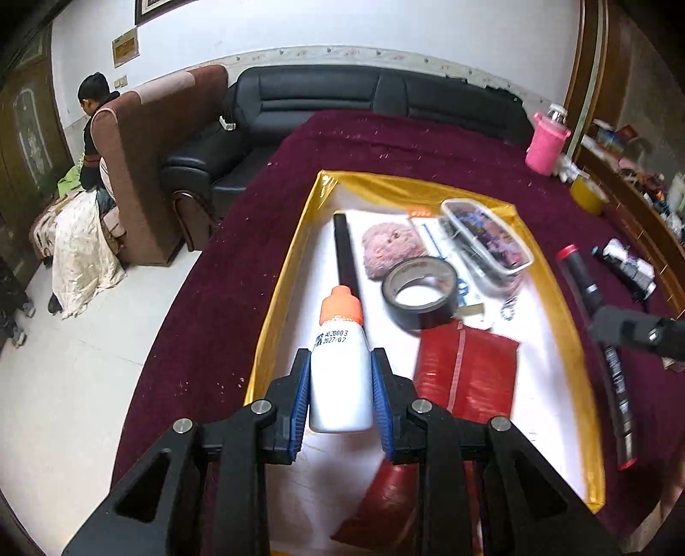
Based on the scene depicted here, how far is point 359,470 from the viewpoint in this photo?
0.123 metres

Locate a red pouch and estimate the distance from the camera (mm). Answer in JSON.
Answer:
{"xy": [467, 372], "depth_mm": 143}

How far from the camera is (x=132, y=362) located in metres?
0.865

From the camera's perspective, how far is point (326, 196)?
0.246 meters

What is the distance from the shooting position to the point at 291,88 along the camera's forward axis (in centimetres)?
110.7

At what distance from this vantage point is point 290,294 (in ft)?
0.615

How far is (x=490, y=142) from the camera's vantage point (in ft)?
1.751

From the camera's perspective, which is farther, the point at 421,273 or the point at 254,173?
the point at 254,173

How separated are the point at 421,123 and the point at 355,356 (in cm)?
66.1

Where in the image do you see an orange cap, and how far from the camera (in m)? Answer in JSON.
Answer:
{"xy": [341, 308], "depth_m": 0.120}

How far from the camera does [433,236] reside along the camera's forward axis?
22.7 centimetres

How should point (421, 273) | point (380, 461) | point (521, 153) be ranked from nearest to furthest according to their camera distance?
point (380, 461), point (421, 273), point (521, 153)

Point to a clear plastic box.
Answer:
(488, 238)

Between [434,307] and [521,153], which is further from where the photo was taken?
[521,153]

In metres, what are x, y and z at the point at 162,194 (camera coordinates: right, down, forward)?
(-0.868, -0.454, 1.000)

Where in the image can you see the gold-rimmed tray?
(283, 300)

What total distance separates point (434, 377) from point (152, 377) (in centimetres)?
19.4

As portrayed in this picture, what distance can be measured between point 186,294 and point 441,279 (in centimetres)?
20.7

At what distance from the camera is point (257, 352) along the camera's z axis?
0.412 ft

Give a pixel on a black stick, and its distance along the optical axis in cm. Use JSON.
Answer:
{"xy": [345, 252], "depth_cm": 21.4}

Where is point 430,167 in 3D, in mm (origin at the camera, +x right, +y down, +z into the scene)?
(145, -196, 377)

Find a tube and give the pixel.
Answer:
(629,265)

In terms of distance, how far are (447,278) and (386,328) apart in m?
0.057
